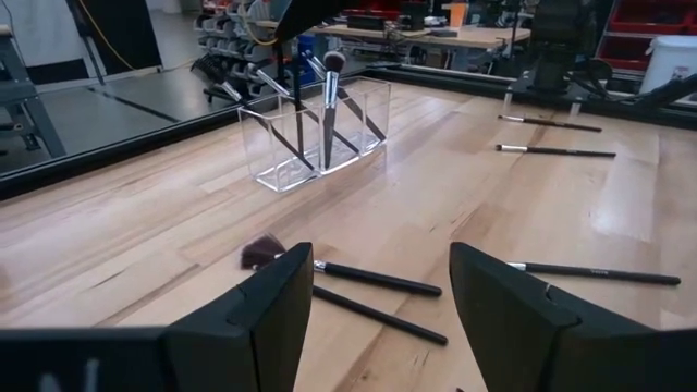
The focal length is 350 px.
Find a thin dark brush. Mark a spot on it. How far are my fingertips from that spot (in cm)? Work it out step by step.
Where the fingertips would meet: at (384, 260), depth ≈ 11.0 cm
Thin dark brush: at (259, 252), depth ≈ 27.4 cm
Ahead = object depth - fingertip depth = 27.4 - 11.0 = 16.4 cm
Right of the fingertips ≈ -8.1 cm
Down from the fingertips ≈ 2.2 cm
Distance = sqrt(ahead^2 + right^2 + down^2) = sqrt(16.4^2 + (-8.1)^2 + 2.2^2) = 18.4 cm
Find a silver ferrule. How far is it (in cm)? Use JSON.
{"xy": [512, 148], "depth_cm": 45.0}
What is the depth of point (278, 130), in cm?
34.6
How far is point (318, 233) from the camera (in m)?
0.30
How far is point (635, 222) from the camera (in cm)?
31.3
